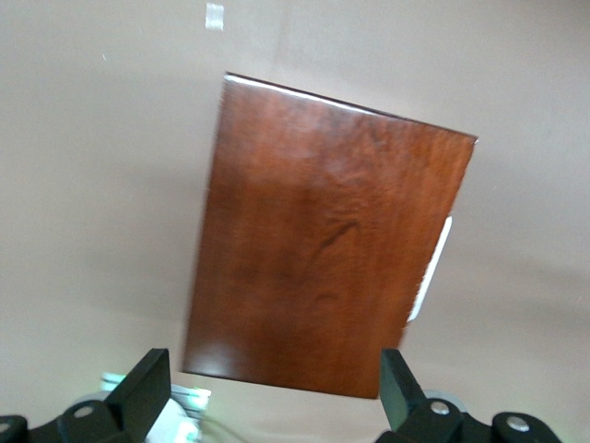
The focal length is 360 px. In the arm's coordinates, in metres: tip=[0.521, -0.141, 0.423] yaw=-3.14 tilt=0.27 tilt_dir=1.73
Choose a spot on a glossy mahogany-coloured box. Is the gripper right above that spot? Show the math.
Glossy mahogany-coloured box: at (330, 197)
Spot straight below the gripper: (278, 212)
Offset right in the image ~ 0.054 m
Offset up in the image ~ 0.014 m
Image right, in the arm's axes = (cos(yaw), sin(yaw)) = (cos(-3.14), sin(-3.14)) = (-1.000, -0.002)
Image up, in the arm's axes = (-sin(yaw), cos(yaw)) = (0.002, -1.000)
Move = offset right * image right + offset up * image up = 0.054 * (-1.000, -0.002) + 0.014 * (0.002, -1.000) = (-0.054, -0.014) m
New position = tip + move = (0.521, -0.141) + (-0.054, -0.014) = (0.467, -0.155) m
Distance to move = sqrt((-0.054)**2 + (-0.014)**2) = 0.056 m
Lined up (within 0.02 m)? 0.056 >= 0.02, so no
